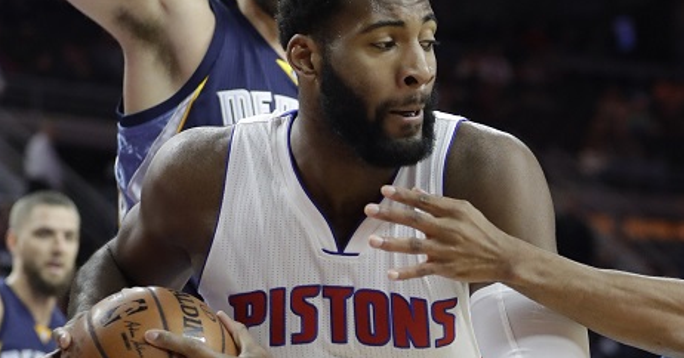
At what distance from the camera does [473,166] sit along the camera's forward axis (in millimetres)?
3114

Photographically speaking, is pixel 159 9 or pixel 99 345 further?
pixel 159 9

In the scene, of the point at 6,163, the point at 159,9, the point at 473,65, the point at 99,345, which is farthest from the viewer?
the point at 473,65

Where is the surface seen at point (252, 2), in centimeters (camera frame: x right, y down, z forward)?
(-27, -54, 426)

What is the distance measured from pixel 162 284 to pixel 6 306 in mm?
3059

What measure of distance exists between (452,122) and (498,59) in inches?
645

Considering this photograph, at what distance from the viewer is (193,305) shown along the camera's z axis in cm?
285

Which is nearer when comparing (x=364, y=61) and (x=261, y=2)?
(x=364, y=61)

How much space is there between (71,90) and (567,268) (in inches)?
551

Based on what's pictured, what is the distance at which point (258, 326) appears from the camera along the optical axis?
10.4 ft

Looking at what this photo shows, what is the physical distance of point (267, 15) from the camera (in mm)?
4249

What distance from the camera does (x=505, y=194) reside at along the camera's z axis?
3037mm

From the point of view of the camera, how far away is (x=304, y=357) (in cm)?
312

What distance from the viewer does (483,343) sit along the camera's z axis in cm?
303

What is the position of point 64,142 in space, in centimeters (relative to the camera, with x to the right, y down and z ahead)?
(-317, -41, 1604)

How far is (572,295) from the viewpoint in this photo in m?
2.84

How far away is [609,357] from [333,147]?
10661 mm

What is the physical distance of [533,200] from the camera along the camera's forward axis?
3.04 metres

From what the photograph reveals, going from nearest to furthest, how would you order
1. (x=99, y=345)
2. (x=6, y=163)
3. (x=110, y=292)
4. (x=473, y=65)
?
(x=99, y=345)
(x=110, y=292)
(x=6, y=163)
(x=473, y=65)

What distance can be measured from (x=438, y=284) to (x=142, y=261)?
739 millimetres

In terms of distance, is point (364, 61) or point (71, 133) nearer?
point (364, 61)

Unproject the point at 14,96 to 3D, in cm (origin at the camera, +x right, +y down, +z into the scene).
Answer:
(-375, -94, 1608)

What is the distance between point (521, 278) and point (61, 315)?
4190mm
